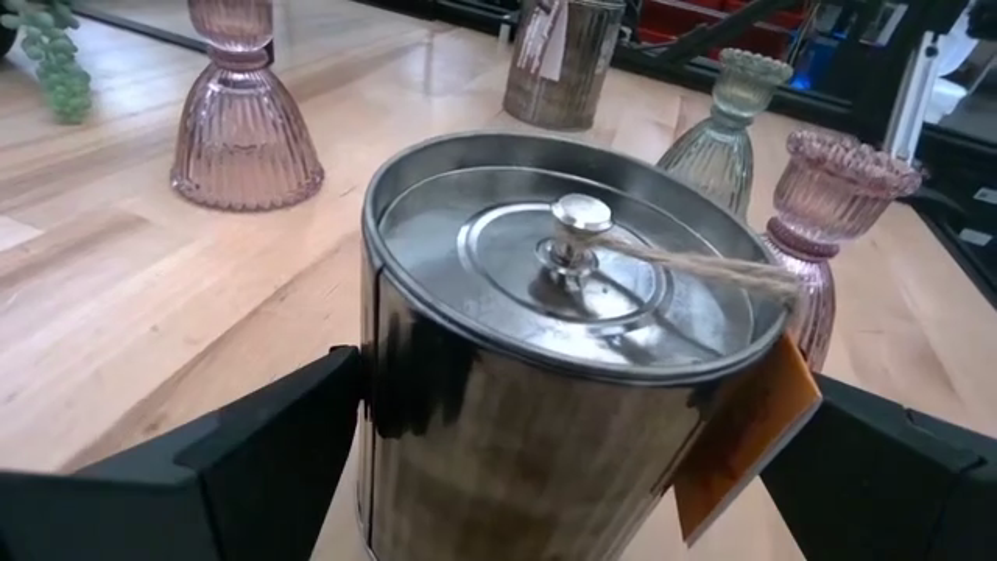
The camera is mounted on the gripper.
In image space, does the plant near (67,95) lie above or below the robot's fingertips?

above

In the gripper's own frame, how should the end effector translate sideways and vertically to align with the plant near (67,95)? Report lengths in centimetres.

left 24.5cm; up 6.0cm

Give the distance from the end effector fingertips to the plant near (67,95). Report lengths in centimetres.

31.6cm

